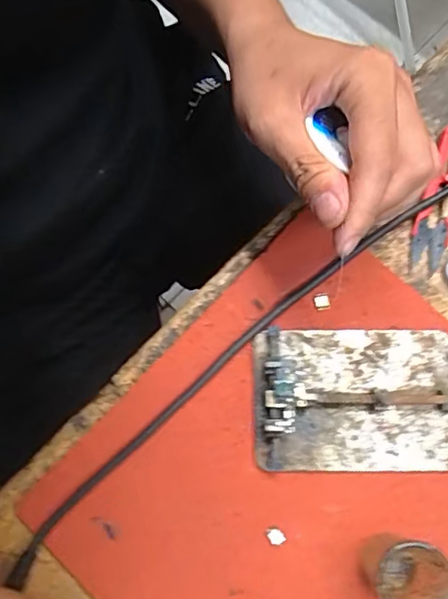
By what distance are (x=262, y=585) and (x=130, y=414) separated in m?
0.119

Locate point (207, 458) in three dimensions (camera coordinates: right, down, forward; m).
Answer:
(-0.010, 0.092, 0.317)

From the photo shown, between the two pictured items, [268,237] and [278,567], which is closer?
[278,567]

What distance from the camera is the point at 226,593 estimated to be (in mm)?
303

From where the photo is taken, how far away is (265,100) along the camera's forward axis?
0.263 meters

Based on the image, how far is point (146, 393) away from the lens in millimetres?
327

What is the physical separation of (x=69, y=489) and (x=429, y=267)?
25.8cm

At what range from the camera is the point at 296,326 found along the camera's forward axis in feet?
1.083

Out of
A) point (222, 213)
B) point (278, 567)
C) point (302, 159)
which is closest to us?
point (302, 159)

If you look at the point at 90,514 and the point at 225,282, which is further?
the point at 225,282

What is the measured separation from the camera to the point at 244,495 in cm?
31.1

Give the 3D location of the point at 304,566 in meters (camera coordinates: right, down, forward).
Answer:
(0.044, 0.146, 0.302)

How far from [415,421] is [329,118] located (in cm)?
17.9

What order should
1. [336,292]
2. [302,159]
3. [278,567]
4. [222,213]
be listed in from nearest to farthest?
[302,159] → [278,567] → [336,292] → [222,213]

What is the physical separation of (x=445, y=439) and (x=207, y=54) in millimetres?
397

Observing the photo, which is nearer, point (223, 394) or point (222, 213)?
point (223, 394)

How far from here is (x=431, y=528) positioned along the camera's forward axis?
1.016ft

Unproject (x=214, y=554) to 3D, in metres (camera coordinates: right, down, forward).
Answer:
(-0.005, 0.142, 0.307)

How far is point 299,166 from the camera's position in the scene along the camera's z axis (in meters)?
0.261

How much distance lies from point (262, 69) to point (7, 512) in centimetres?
28.1

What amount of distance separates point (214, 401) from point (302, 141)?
157 millimetres

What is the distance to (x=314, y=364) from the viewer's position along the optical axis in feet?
1.066

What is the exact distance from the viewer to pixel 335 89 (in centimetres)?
25.3
